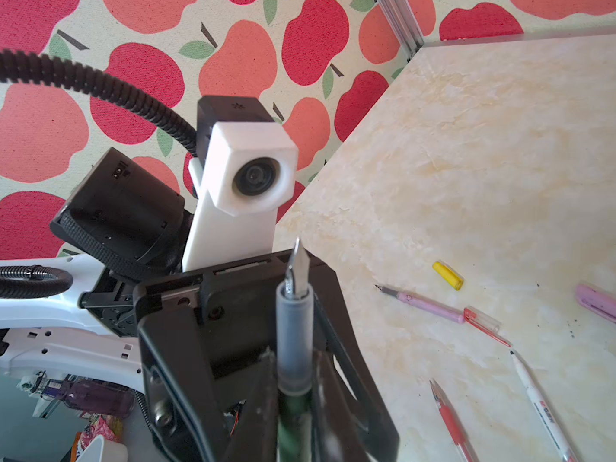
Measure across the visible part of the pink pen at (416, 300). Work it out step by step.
Actual size ≈ 11.8 cm
Edges: (376, 286), (464, 318)
Size in the image = sqrt((464 - 376)^2 + (318 - 286)^2) = 94 px
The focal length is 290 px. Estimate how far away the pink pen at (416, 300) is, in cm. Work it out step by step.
Distance from the camera = focal length * actual size / size in the image = 290 * 11.8 / 94 = 36.4 cm
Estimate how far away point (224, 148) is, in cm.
10.7
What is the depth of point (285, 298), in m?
0.075
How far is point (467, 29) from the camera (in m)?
0.610
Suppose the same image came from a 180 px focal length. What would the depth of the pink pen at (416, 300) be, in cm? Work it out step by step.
Distance from the camera = focal length * actual size / size in the image = 180 * 11.8 / 94 = 22.6 cm
